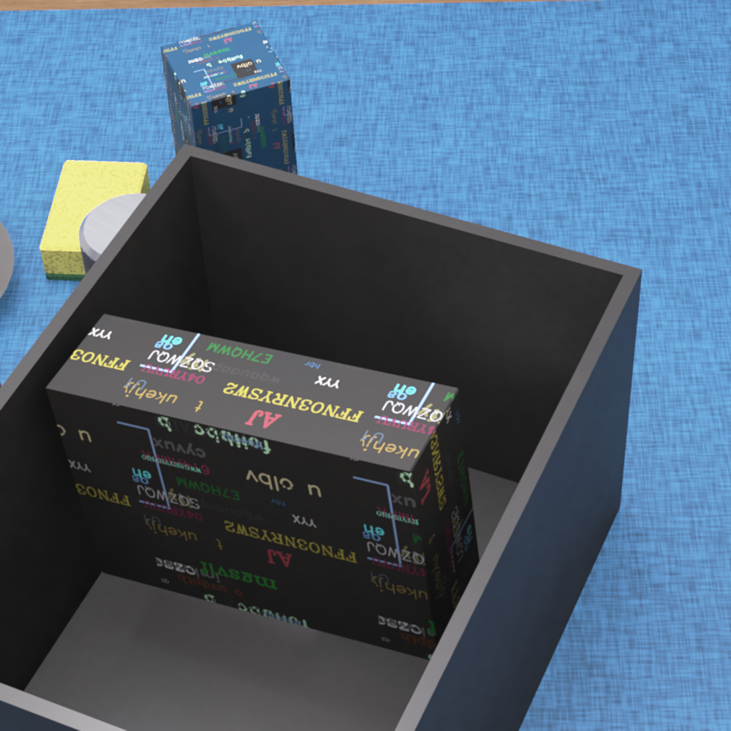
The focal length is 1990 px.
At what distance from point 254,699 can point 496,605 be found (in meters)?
0.239

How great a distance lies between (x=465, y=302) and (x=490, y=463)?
14.7cm

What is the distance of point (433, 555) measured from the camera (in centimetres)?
108.3

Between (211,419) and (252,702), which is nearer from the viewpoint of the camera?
(211,419)

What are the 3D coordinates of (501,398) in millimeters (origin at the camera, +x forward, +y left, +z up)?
(1275, -87, -21)

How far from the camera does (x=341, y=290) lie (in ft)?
4.157

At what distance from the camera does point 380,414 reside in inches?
41.77

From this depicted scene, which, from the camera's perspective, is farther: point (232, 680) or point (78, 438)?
point (232, 680)

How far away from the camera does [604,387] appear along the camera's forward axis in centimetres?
114.8

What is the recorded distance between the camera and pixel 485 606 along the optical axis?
40.07 inches

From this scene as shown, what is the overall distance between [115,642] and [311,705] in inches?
5.26

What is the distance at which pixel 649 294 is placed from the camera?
1449 millimetres

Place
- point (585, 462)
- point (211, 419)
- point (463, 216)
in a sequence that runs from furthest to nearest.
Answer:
point (463, 216) → point (585, 462) → point (211, 419)

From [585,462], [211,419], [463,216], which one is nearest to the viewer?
[211,419]

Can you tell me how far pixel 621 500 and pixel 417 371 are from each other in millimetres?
163

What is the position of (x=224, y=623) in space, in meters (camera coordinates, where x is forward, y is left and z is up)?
(1.260, 0.090, -0.164)

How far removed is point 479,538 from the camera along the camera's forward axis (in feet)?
4.261

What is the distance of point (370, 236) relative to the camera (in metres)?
1.220

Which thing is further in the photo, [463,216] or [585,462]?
[463,216]

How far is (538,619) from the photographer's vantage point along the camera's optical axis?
1160mm

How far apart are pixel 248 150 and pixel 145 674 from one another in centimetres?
35.8

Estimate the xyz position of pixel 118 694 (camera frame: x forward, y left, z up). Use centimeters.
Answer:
(122.7, 15.3, -20.3)

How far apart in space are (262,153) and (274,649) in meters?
0.338
